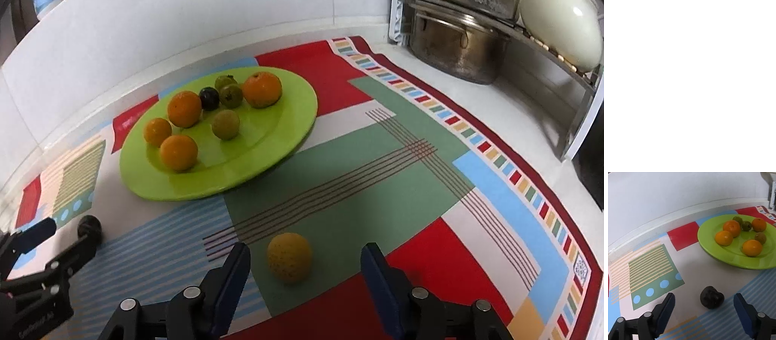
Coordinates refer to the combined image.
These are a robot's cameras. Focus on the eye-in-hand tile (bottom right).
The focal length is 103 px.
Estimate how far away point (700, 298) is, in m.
0.12
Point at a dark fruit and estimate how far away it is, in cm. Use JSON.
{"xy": [712, 299], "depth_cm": 11.8}
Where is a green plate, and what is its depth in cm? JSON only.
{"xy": [772, 261], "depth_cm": 15.2}
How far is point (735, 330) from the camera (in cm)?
10.9
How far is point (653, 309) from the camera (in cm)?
7.9
